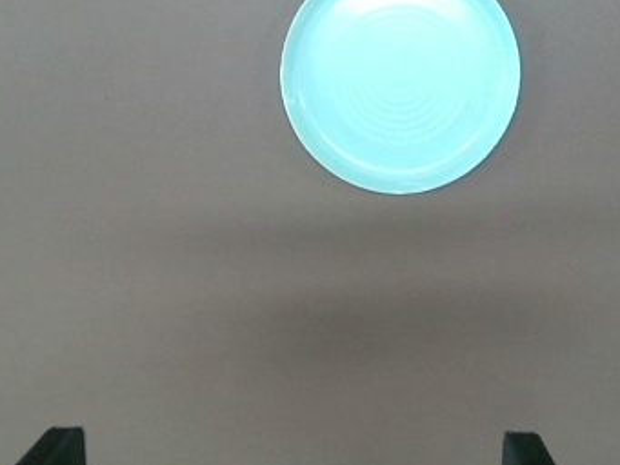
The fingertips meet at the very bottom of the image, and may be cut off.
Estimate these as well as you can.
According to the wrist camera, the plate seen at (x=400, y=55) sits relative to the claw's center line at 12.5cm up.
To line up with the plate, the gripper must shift right.
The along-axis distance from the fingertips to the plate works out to 39.8cm.
